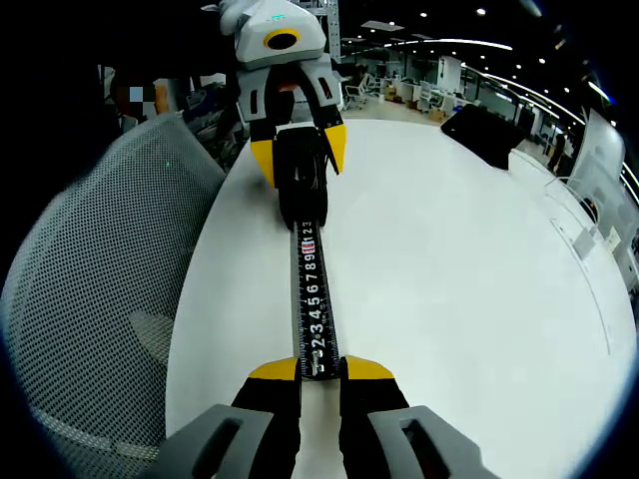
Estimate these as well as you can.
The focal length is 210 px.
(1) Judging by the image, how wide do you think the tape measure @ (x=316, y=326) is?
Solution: 23 mm
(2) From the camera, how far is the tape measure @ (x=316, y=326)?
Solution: 131 mm
